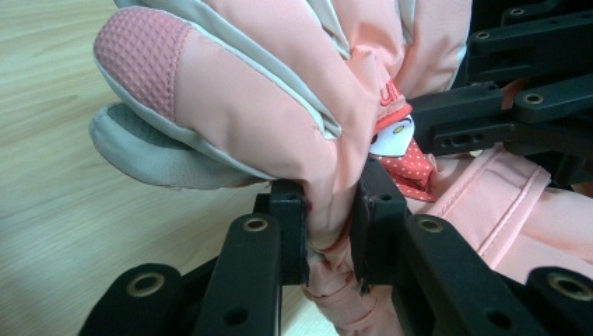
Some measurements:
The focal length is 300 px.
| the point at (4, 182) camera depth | 19 cm |
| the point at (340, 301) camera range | 10 cm |
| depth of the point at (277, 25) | 6 cm |
